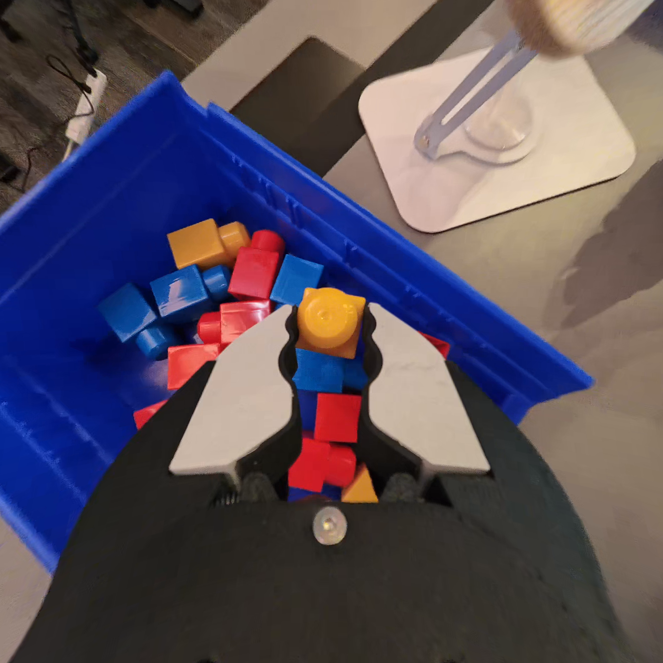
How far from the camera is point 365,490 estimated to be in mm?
184

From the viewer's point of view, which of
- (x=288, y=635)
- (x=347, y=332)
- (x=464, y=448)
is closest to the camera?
(x=288, y=635)

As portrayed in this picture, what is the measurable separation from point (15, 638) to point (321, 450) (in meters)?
0.272

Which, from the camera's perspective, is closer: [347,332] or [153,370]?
[347,332]

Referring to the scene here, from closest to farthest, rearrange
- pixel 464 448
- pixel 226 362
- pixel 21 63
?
1. pixel 464 448
2. pixel 226 362
3. pixel 21 63

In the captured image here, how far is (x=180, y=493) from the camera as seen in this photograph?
0.057 m

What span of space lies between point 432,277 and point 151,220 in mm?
202

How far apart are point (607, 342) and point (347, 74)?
1.139 feet

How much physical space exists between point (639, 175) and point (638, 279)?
102 millimetres

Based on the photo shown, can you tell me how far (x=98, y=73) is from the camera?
100.8 cm

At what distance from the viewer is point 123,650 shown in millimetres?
37

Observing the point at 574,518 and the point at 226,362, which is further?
the point at 226,362

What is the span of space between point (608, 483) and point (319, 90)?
1.405ft

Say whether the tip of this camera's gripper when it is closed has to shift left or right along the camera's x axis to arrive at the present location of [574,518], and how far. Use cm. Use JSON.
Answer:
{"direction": "right", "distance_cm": 4.7}

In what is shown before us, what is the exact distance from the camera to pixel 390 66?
0.283 m

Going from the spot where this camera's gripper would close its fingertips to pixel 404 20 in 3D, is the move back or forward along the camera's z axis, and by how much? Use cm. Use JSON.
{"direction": "forward", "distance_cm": 15.0}

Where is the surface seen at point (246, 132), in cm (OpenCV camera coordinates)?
(-4.7, -10.8, 15.2)

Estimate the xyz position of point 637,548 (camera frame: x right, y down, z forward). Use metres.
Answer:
(0.224, 0.159, 0.204)

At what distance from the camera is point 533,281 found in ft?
0.792

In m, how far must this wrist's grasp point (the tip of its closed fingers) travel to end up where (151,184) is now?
0.159

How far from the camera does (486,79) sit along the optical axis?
10.54 inches

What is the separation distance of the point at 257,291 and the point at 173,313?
0.215ft

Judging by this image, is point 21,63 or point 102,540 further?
point 21,63

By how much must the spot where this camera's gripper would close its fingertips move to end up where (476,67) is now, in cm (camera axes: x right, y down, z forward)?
(9.1, -15.5, 3.2)

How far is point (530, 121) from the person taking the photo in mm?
257

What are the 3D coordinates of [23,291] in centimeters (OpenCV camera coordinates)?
(-18.9, -2.5, 17.0)

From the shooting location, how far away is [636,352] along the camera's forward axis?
0.229 m
